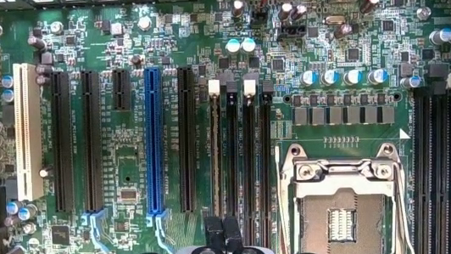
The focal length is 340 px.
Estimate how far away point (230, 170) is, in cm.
20.9
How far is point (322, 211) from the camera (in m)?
0.206
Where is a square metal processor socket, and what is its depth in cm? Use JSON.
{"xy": [343, 213], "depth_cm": 20.5}
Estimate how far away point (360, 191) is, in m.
0.199
